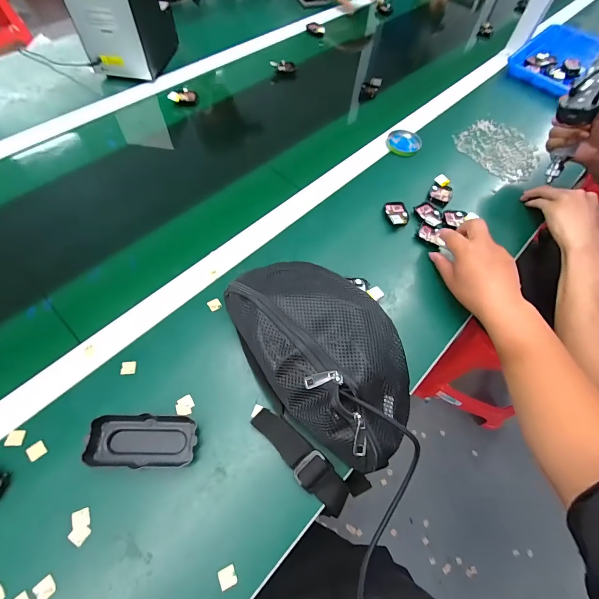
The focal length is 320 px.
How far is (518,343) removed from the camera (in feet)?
1.262

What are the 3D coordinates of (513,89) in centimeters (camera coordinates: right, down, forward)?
(54.3, -53.4, 82.5)

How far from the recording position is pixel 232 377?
0.396 metres

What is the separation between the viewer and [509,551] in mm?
931

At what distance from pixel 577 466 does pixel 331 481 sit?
265 millimetres

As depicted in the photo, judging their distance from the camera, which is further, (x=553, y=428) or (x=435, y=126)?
(x=435, y=126)

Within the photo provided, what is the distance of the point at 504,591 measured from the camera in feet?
2.887

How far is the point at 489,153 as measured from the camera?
650mm

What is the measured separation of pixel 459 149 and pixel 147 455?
29.27 inches

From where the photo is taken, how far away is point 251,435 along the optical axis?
362mm

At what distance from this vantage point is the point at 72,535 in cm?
30.7

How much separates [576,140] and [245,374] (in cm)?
65.3

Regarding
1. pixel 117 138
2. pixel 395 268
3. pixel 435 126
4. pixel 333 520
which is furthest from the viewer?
pixel 333 520

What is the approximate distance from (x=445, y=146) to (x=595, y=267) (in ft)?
1.164

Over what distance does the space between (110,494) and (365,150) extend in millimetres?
668

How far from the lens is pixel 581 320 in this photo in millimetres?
448

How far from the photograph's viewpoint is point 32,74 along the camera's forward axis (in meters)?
0.688

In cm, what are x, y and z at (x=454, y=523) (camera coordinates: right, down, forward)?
(47.7, 68.8, 96.3)

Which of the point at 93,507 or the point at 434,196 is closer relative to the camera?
the point at 93,507

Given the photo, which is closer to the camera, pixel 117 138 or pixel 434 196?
pixel 434 196

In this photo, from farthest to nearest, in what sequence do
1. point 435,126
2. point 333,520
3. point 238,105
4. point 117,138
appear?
point 238,105 → point 333,520 → point 117,138 → point 435,126

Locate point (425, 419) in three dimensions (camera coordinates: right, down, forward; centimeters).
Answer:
(43.9, 42.1, 110.3)

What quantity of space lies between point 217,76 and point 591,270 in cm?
110.0
